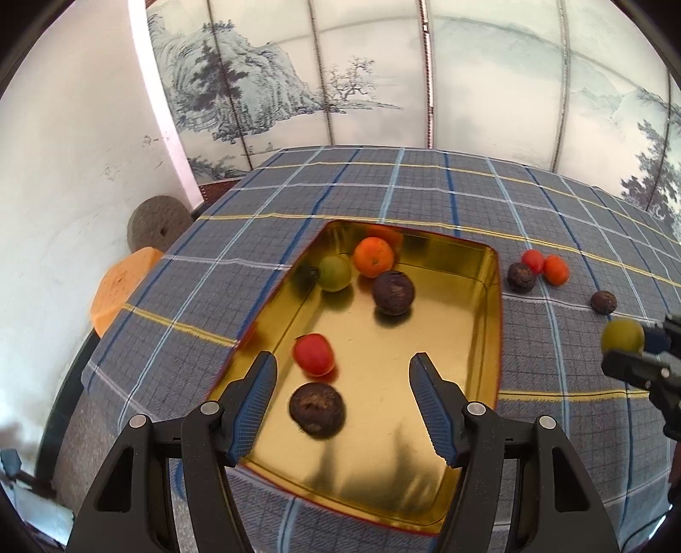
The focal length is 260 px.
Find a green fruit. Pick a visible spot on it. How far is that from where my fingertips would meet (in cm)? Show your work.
Where the fingertips would meet: at (341, 356), depth ≈ 13.1 cm
Green fruit: at (334, 267), depth ≈ 24.3 cm
Forward = object depth - fingertip depth = 24.3 - 13.1 = 11.2 cm
Right of the fingertips ≈ -0.6 cm
Down from the fingertips ≈ -5.4 cm
Total distance = sqrt(forward^2 + right^2 + down^2) = sqrt(11.2^2 + (-0.6)^2 + (-5.4)^2) = 12.4 cm
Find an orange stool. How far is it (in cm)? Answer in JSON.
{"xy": [124, 277], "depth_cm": 63.3}
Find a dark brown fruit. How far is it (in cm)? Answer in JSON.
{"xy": [315, 406], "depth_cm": 16.2}
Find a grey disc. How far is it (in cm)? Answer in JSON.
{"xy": [157, 223], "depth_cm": 123.0}
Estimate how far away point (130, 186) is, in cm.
105.9
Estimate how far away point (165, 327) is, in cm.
26.1
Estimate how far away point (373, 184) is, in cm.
42.3
